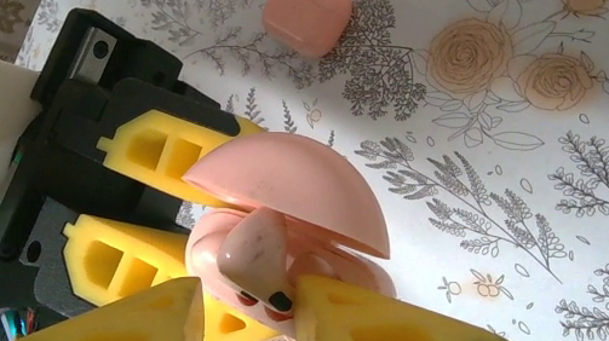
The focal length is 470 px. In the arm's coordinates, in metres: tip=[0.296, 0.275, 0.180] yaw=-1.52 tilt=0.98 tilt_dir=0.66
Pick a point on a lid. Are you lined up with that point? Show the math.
Lid: at (292, 174)
Where the gripper would land if it went straight down: (249, 296)
Offset right in the picture ≈ 0.013 m
Offset up in the picture ≈ 0.022 m
Picture right, in the arm's axes = (cos(yaw), sin(yaw)) = (cos(-1.52), sin(-1.52)) = (0.051, -0.999)
Picture up, in the arm's axes = (-sin(yaw), cos(yaw)) = (0.999, 0.051)
Move = offset right × picture right + offset up × picture up = 0.013 × (0.051, -0.999) + 0.022 × (0.999, 0.051) = (0.023, -0.012) m
New position = tip + move = (0.296, 0.275) + (0.023, -0.012) = (0.319, 0.263) m
Length of the move = √(0.023² + (-0.012)²) = 0.026 m
Lined up (within 0.02 m)? 0.026 ≥ 0.02, so no
